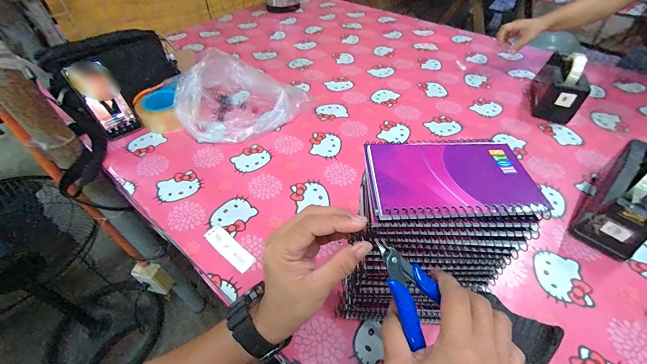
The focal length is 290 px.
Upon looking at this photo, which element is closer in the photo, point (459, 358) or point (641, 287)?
point (459, 358)

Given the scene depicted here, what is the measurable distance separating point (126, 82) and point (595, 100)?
1177mm

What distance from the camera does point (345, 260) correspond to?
0.735 ft

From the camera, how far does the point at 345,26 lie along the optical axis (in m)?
1.136

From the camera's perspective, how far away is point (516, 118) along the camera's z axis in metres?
0.712

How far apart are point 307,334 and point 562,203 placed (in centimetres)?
51.6

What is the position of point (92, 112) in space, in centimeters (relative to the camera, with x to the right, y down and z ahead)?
(-51.3, -15.4, 63.8)

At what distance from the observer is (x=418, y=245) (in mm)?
252

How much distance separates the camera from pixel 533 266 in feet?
1.466

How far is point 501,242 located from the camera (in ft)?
0.794

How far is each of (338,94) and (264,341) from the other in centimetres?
67.6

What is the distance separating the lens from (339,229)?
0.709 ft

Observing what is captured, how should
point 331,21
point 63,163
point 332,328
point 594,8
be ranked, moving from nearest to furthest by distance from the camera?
point 332,328
point 63,163
point 594,8
point 331,21

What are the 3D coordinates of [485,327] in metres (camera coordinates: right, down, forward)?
(0.115, 0.103, 0.203)

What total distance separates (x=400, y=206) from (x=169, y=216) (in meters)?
0.452

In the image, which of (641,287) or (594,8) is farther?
(594,8)

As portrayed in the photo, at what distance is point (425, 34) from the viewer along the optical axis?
1.082m

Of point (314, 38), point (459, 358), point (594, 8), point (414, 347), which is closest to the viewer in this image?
point (459, 358)

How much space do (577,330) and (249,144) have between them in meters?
0.643

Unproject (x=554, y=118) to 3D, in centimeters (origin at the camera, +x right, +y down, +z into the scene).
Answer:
(55.1, -15.1, 68.3)

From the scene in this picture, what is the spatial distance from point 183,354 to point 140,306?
1.177 metres

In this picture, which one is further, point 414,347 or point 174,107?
point 174,107

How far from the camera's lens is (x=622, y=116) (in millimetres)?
711
